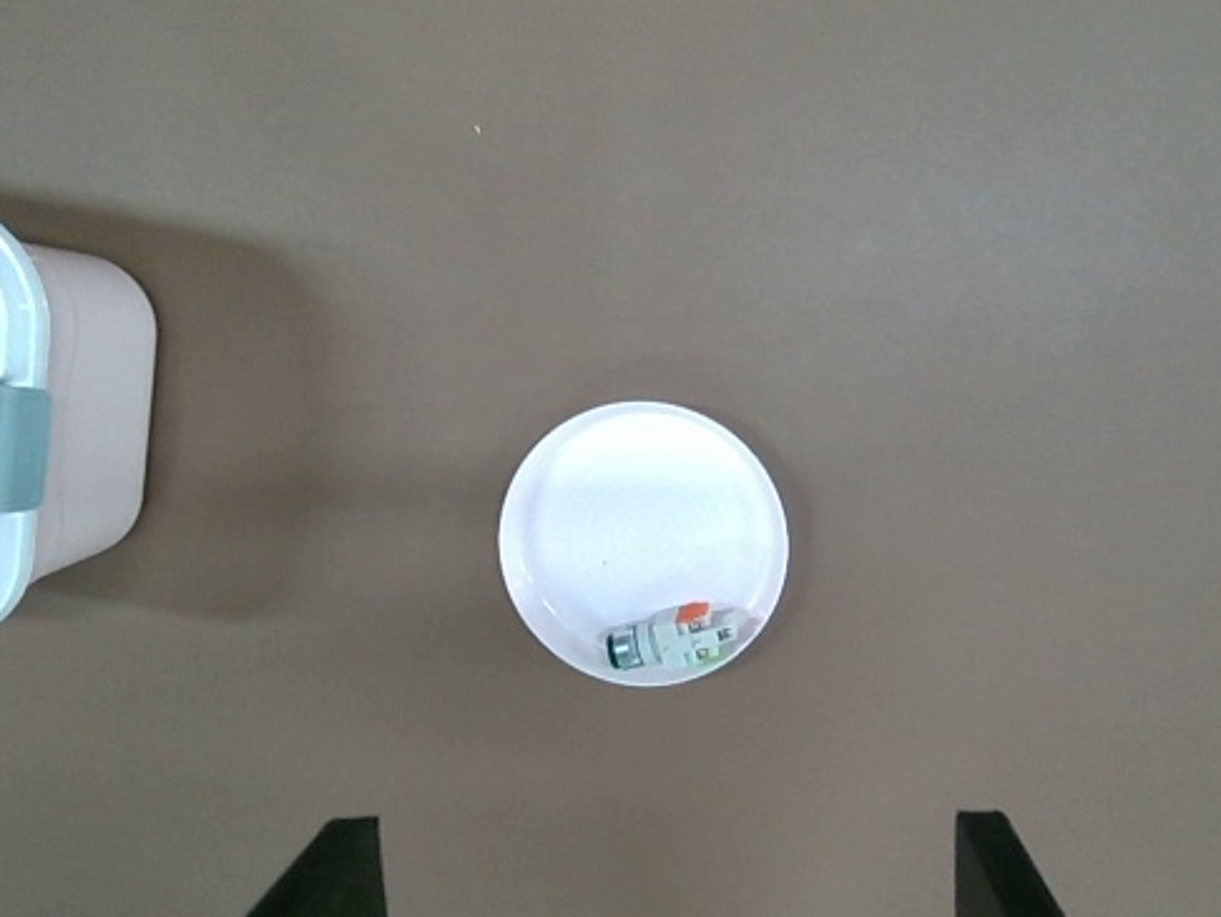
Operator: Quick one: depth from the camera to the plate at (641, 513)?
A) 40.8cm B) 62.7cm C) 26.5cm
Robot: B
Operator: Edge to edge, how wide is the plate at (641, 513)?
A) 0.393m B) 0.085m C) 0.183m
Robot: C
